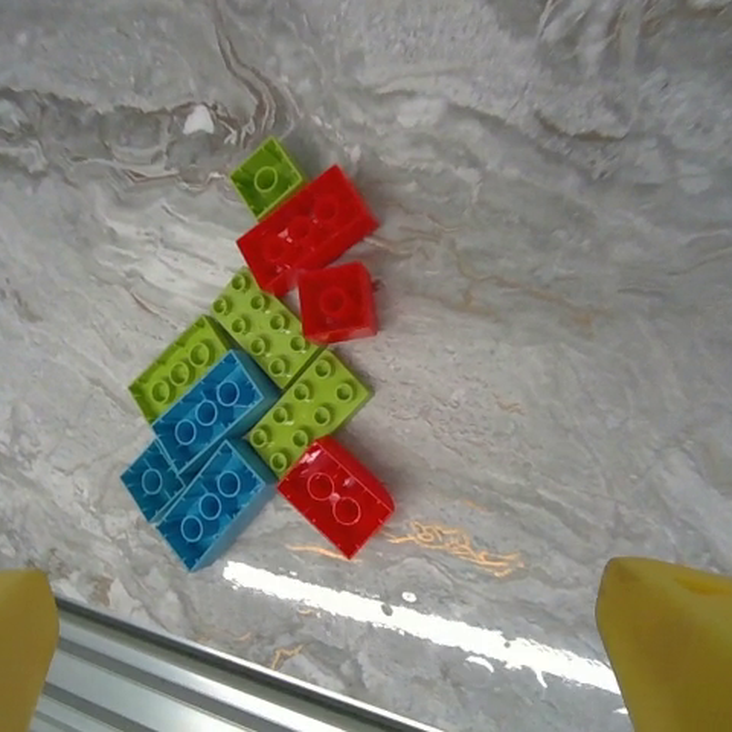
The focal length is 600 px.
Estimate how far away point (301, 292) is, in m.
0.283
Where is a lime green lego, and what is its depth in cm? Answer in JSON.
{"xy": [325, 395], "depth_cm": 29.0}
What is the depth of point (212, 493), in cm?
30.9
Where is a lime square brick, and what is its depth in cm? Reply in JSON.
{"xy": [267, 176], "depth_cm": 30.4}
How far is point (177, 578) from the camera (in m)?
0.328
